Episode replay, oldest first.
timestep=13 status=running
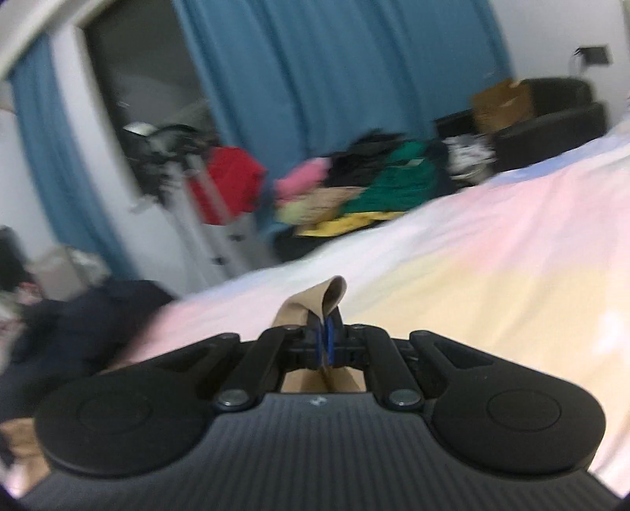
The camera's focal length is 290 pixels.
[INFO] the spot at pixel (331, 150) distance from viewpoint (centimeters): 136
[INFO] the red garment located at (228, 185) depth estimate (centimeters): 111
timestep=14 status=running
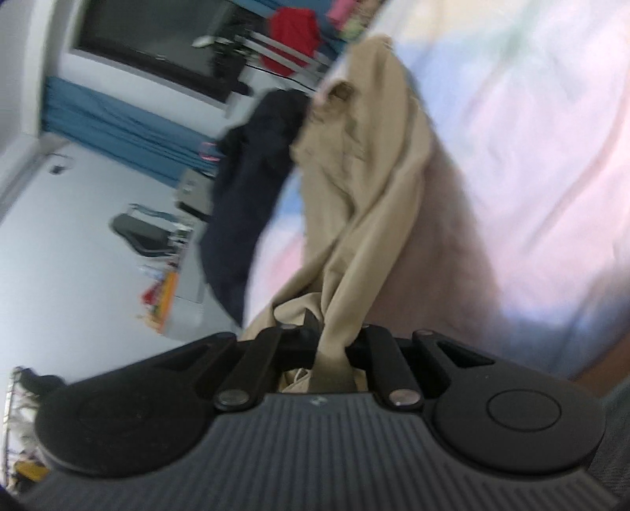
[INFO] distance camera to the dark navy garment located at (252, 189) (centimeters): 63
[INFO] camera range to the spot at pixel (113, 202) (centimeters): 172
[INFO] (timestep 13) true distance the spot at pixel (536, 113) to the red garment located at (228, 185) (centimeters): 143
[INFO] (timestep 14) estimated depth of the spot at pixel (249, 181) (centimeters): 63
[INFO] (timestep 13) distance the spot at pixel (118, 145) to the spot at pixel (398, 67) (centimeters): 170
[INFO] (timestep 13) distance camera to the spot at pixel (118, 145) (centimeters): 145
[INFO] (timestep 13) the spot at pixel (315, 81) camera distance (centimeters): 124
